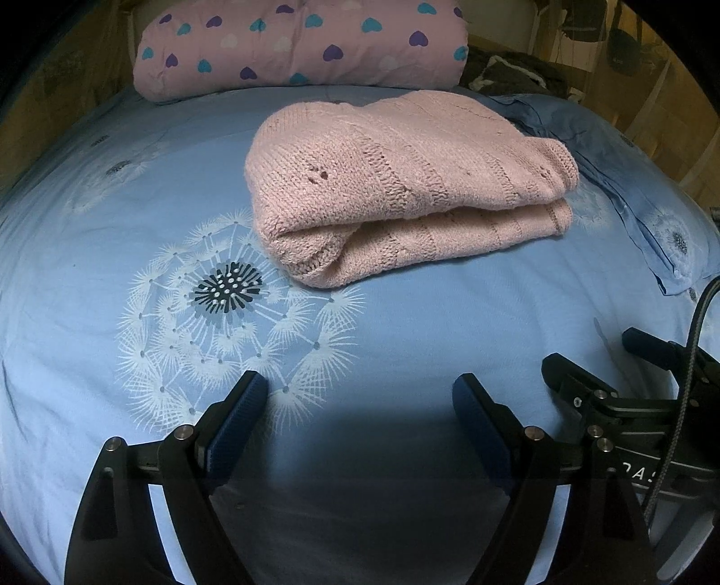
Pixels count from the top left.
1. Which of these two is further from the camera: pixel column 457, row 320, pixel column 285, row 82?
Pixel column 285, row 82.
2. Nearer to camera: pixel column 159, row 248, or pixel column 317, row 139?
Pixel column 317, row 139.
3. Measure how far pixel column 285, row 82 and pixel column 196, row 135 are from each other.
34.5 cm.
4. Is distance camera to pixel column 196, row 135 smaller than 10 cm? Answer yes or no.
No.
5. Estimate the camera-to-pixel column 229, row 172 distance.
19.6 cm.
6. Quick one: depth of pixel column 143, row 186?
18.5 cm.
